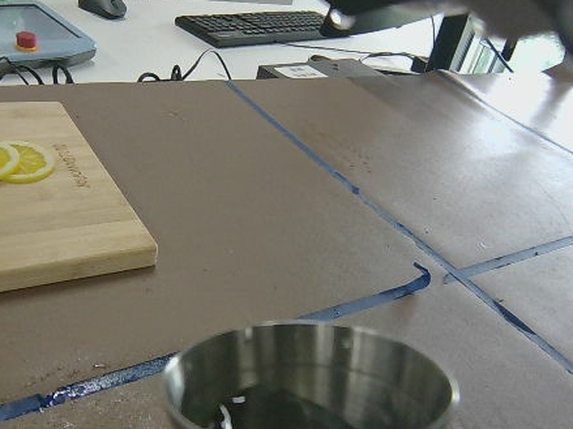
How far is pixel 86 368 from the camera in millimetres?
335

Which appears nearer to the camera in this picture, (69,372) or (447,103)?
(69,372)

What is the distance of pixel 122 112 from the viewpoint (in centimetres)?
61.9

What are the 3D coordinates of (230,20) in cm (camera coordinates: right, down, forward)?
(-12.1, -41.5, 130.7)

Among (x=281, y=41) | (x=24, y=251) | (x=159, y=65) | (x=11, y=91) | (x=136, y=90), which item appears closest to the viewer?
(x=24, y=251)

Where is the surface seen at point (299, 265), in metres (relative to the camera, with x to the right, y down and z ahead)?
(0.010, 0.040, 0.472)

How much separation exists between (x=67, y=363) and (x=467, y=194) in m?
0.460

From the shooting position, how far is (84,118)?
59.1 cm

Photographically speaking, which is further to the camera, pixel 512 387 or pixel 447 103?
pixel 447 103

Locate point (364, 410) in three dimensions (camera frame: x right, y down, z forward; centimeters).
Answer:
(1.7, 4.3, 13.2)

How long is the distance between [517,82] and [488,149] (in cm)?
37.3

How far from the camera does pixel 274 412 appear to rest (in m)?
0.132

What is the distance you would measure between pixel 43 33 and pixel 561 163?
2.591 ft

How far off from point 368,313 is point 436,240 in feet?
0.478

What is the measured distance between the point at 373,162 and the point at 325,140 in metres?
0.060

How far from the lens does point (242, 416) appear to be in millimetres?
129

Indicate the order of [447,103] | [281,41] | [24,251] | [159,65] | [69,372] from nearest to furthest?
1. [69,372]
2. [24,251]
3. [447,103]
4. [159,65]
5. [281,41]

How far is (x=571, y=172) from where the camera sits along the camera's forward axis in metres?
0.782

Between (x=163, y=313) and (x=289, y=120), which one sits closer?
(x=163, y=313)

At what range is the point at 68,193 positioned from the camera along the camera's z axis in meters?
0.445

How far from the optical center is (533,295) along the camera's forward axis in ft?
1.703

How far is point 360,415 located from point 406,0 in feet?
0.282

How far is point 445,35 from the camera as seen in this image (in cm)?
107.5
